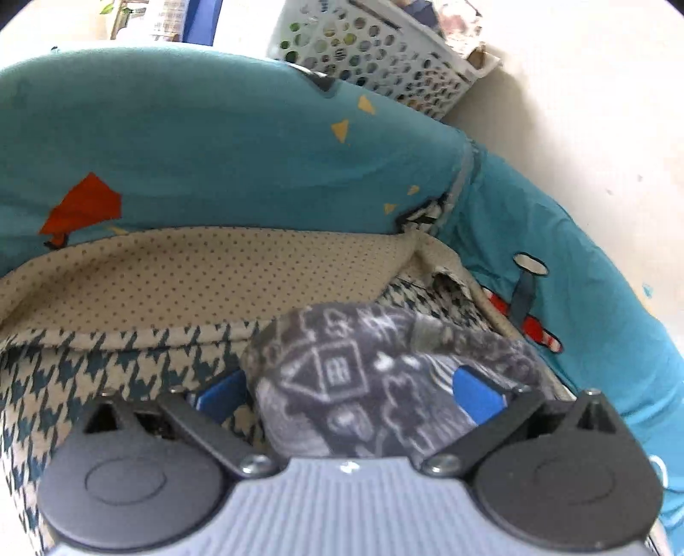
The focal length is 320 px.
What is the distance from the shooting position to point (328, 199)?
11.46 inches

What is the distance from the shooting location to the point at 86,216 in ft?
0.467

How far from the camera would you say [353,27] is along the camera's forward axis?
0.244 m

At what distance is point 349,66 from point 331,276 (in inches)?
9.43

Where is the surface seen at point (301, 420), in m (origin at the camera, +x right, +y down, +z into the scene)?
(-0.020, 0.053, 0.125)

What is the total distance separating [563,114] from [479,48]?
6.87 inches

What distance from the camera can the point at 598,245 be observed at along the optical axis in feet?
1.271

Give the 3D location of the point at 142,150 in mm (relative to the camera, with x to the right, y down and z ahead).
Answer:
(-122, -85, 144)

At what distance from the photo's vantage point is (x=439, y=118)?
1.531ft

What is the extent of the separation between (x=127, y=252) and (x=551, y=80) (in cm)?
62.6

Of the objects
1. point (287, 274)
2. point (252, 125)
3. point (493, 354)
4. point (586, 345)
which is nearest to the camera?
point (252, 125)

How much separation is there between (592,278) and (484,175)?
0.215 metres

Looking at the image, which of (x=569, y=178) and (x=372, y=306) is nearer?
(x=372, y=306)

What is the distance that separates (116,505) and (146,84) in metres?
0.189

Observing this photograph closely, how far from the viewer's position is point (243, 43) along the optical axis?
0.250 meters

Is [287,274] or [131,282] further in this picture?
[287,274]

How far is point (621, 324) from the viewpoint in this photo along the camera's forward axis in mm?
313

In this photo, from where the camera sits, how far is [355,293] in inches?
11.36

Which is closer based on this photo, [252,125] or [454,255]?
[252,125]

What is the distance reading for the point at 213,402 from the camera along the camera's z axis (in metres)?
0.102

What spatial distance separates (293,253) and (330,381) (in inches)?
6.50

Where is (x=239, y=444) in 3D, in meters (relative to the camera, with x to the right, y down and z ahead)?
(-0.027, 0.037, 0.069)

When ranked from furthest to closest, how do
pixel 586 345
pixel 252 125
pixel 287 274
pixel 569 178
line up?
1. pixel 569 178
2. pixel 586 345
3. pixel 287 274
4. pixel 252 125
